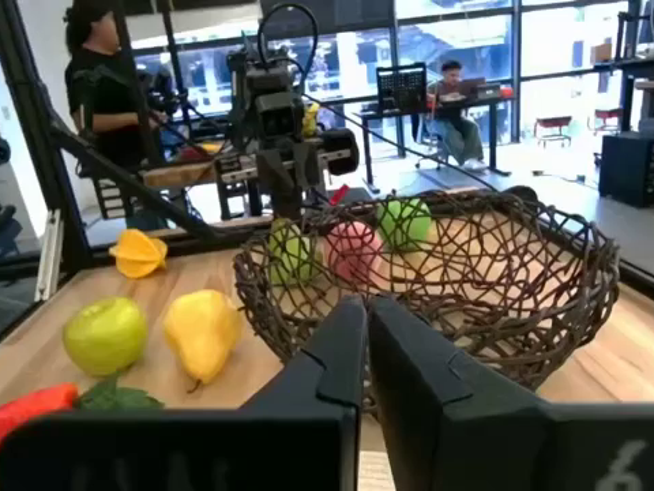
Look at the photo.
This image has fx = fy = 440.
1. Along the viewing direction, how far away is point column 205, row 270?
67.4 centimetres
2. point column 236, row 184 further than 110 centimetres from cam
Reply YES or NO.
NO
3. Let me know the depth of point column 438, row 289.
53.9 centimetres
4. Estimate the camera's range to point column 578, row 127.
452.3 centimetres
5. How far does point column 368, row 330 lie from the point of view of this shot?
9.2 centimetres
6. Give me the depth of point column 582, row 29.
428.6 centimetres
7. Depth reading at point column 612, row 25?
422.8 centimetres
